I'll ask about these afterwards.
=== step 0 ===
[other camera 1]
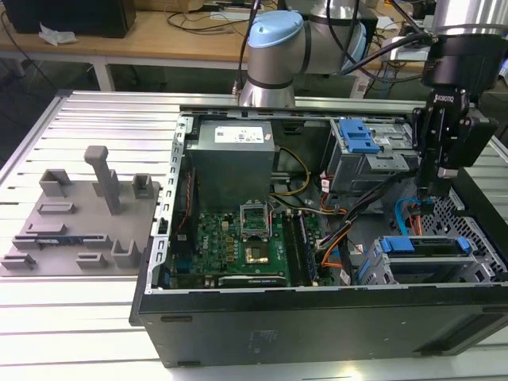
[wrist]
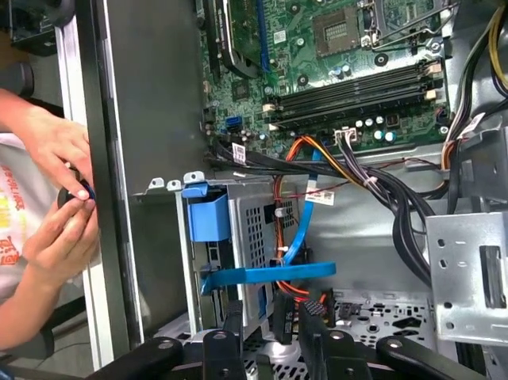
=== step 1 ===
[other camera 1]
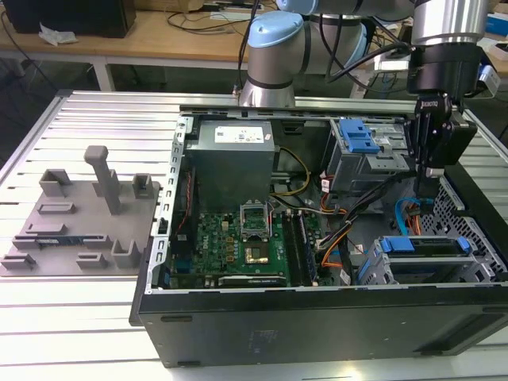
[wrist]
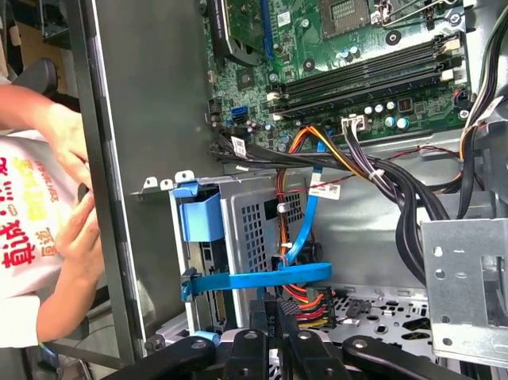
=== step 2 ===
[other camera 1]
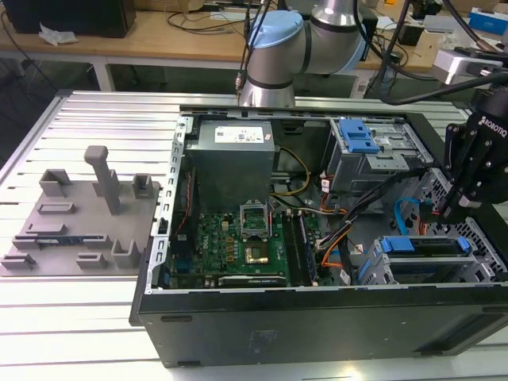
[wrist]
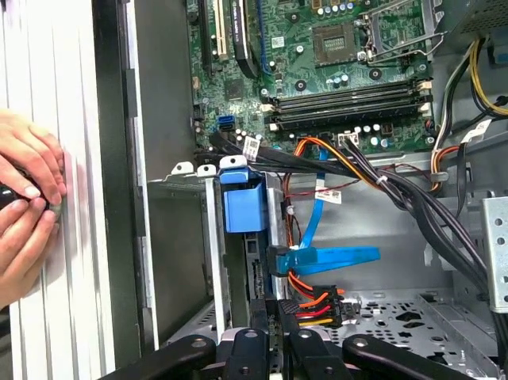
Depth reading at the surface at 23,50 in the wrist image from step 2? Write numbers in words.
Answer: Forty-three centimetres
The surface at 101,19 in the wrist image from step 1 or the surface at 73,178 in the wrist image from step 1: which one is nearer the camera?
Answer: The surface at 101,19 in the wrist image from step 1
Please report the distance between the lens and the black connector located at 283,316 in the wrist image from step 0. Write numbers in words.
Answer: Sixteen centimetres
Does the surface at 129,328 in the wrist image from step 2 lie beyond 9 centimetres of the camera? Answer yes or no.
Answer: Yes
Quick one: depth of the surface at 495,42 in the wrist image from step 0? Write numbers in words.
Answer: Twenty-three centimetres
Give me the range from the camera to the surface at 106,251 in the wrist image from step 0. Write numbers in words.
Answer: Twenty-three centimetres
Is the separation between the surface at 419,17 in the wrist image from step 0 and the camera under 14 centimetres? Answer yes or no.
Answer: No
